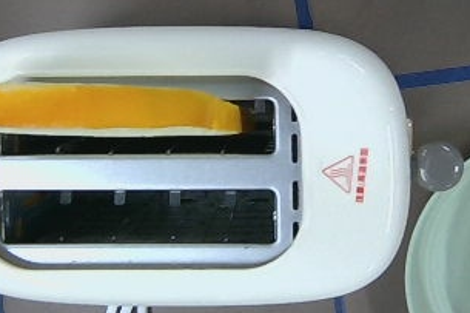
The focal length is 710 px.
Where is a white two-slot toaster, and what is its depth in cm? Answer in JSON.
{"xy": [284, 212], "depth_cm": 32.5}
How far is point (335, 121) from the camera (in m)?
0.319
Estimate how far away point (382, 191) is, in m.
0.319
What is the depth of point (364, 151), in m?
0.319
